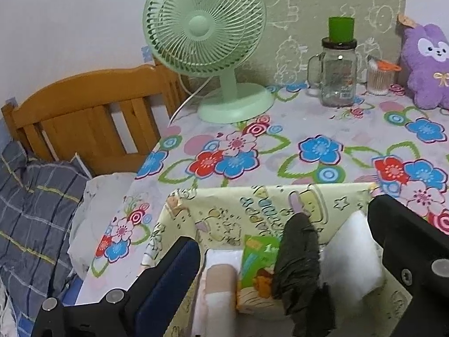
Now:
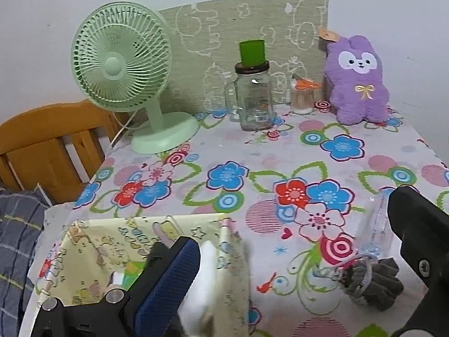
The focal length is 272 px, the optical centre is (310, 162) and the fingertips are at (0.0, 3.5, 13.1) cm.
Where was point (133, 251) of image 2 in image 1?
[249, 226]
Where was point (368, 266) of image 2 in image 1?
out of view
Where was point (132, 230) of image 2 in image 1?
[259, 200]
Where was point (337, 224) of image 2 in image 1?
[439, 201]
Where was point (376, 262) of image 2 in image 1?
out of view
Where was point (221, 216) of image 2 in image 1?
[370, 186]
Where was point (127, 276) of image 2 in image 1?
[250, 253]
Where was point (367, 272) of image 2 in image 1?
out of view
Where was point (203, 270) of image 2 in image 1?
[360, 241]
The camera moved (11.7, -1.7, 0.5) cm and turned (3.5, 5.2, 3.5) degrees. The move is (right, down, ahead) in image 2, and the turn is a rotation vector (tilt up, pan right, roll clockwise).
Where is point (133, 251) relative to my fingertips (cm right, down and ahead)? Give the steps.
In image 1: (249, 226)
Lens distortion: too large to triangulate
Depth by eye ≈ 23.9 cm
Right of the camera ≈ -19.4 cm
Down from the camera ≈ 9.8 cm
Offset = (right, down, depth) − fingertips = (-19.4, 9.8, 23.9) − (0.0, 3.5, 13.1) = (-19.4, 6.3, 10.8) cm
Between the fingers? no
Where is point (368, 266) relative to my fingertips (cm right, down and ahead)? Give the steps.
In image 1: out of view, so can't triangulate
Depth by eye ≈ 25.5 cm
Right of the camera ≈ 5.9 cm
Down from the camera ≈ 10.5 cm
Offset = (right, down, depth) − fingertips = (5.9, 10.5, 25.5) − (0.0, 3.5, 13.1) = (5.9, 7.0, 12.4) cm
Between the fingers? no
